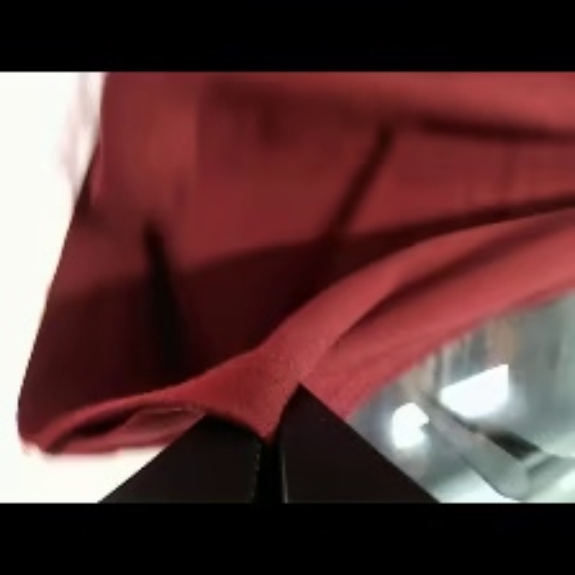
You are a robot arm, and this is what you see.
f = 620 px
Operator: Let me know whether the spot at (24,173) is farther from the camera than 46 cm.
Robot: no
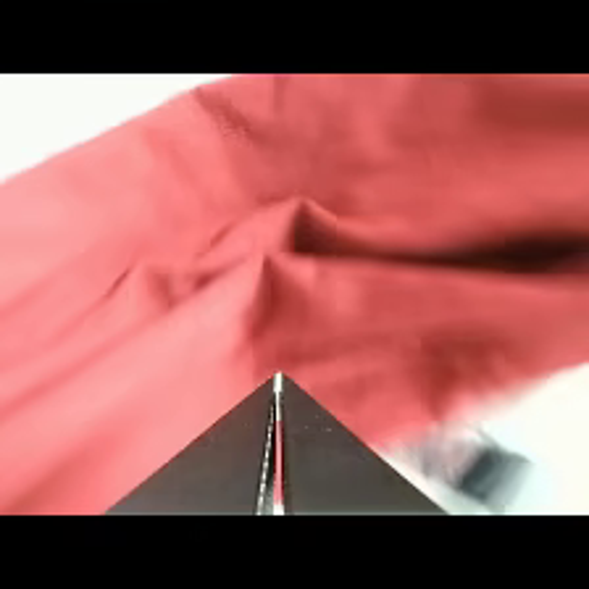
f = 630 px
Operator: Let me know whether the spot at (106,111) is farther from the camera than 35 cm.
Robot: no
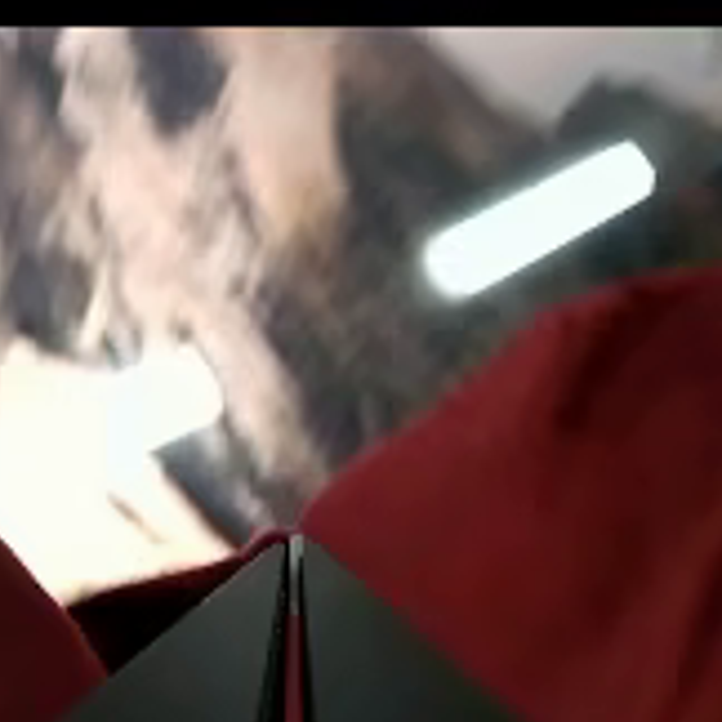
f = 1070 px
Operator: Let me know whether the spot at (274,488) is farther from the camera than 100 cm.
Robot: no
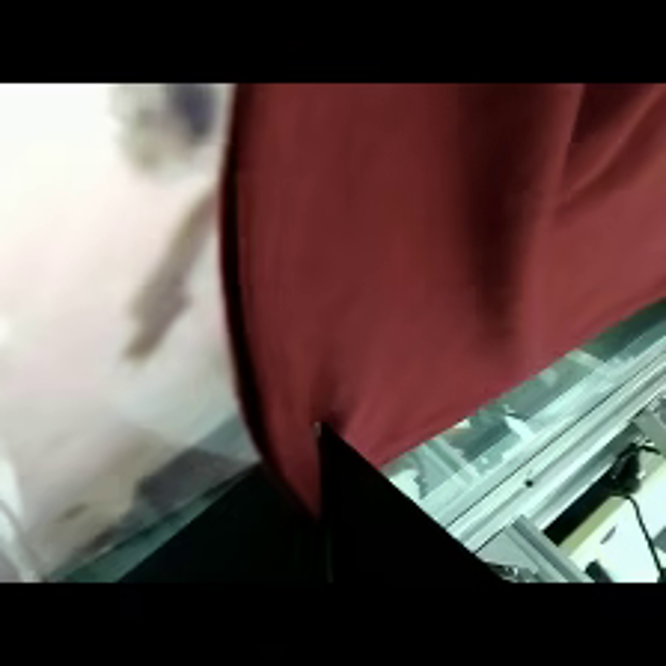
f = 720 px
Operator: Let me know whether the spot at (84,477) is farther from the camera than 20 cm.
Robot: no
